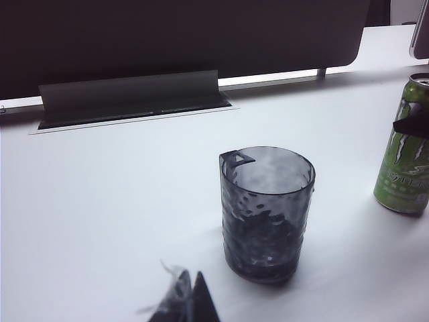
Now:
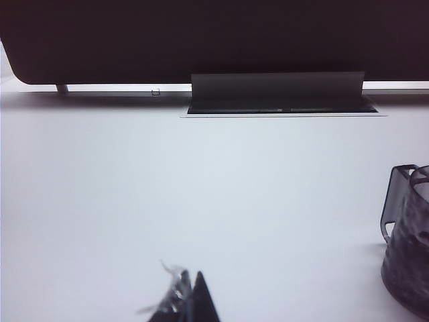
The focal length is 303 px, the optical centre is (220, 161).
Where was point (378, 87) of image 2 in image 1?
[232, 83]
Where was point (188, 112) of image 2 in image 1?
[39, 127]
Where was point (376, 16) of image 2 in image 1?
[216, 18]
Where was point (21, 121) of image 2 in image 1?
out of view
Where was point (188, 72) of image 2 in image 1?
[37, 83]
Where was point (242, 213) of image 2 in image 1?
[96, 226]
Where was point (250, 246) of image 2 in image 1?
[102, 258]
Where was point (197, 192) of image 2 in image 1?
[45, 214]
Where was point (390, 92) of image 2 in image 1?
[242, 86]
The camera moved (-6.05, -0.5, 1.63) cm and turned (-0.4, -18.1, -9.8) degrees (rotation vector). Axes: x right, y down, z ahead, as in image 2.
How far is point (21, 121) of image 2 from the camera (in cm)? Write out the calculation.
Same point in image 1: out of view, so can't triangulate
Depth by eye ≈ 59.6 cm
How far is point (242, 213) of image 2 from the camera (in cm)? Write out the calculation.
Same point in image 1: (96, 226)
Lens distortion: small
Corrected for the turn = (96, 226) rotated by (0.4, 18.1, 9.8) degrees = (190, 206)
Shift in x = 190 − 242 = -52 px
Pixels from centre = 190 − 220 = -30 px
Depth = (focal length × move right − pixels from centre × move ahead) / shift = (303 × (-6.05) − (-30) × 1.63) / (-52) = (-1833.15 − (-48.9)) / (-52) = -1784.25 / (-52) = 34.3 cm
